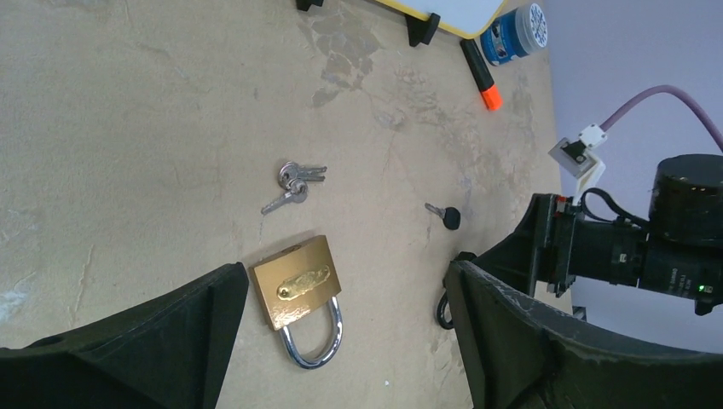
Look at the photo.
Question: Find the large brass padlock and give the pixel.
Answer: (299, 285)

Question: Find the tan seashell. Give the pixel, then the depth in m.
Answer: I can't find the tan seashell in this picture.

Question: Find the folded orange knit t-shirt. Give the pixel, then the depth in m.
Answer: I'd need a view that shows the folded orange knit t-shirt, and this one doesn't.

